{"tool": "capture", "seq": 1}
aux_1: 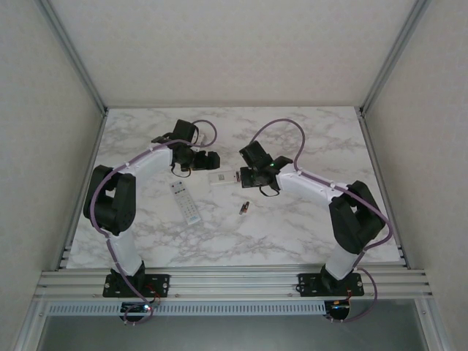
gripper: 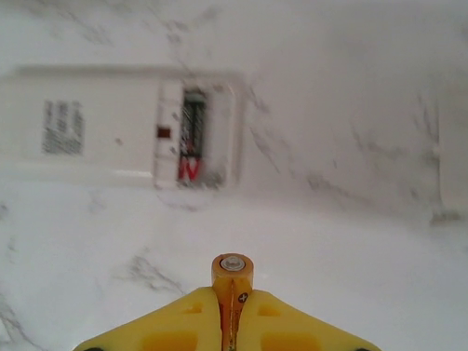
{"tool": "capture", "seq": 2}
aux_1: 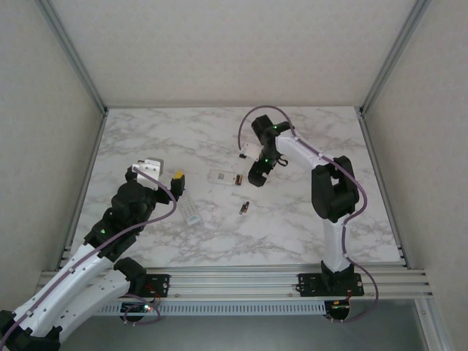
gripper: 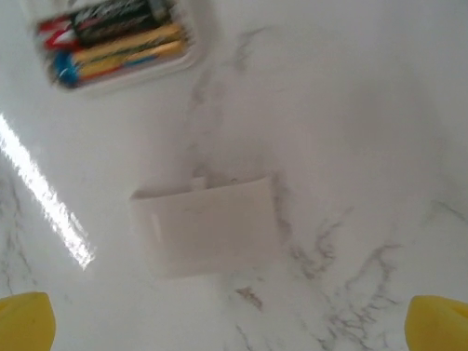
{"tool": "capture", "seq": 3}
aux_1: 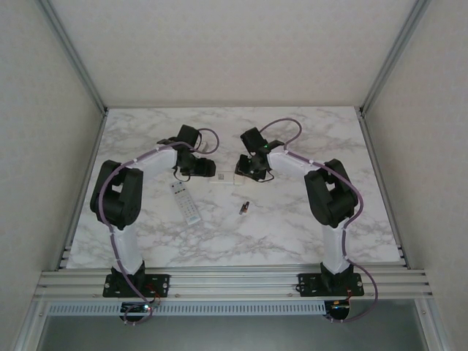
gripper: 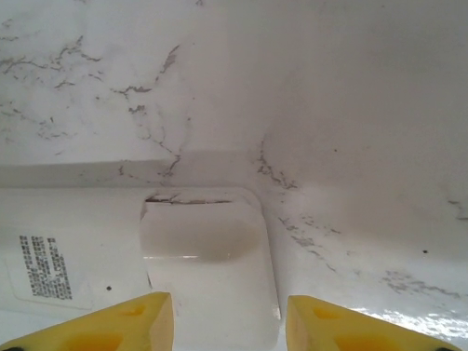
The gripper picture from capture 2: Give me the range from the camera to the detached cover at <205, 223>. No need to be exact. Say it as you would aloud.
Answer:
one hundred forty-eight millimetres
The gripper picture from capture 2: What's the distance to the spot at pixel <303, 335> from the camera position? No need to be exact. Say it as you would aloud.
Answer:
one hundred sixty-four millimetres
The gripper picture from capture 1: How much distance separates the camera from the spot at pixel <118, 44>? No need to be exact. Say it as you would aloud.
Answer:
one hundred ninety millimetres
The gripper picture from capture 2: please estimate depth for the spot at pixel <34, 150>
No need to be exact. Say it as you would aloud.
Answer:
one hundred thirty-seven millimetres
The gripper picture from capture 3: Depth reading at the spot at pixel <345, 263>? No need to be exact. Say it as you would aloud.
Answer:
one hundred fifteen millimetres
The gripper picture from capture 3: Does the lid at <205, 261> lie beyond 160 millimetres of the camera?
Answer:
no
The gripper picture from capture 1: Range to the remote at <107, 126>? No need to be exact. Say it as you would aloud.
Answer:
one hundred seventy millimetres
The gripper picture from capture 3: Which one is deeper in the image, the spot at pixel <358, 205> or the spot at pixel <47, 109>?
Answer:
the spot at pixel <47, 109>
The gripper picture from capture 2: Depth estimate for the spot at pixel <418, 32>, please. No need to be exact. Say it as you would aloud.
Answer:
one hundred thirty millimetres
